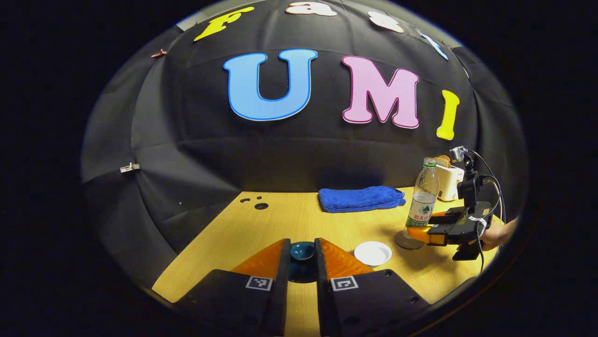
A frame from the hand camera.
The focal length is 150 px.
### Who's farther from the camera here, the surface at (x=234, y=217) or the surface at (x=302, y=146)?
The surface at (x=302, y=146).

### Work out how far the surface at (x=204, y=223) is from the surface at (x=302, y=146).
~528 mm.

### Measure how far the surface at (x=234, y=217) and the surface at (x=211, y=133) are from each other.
~365 mm.

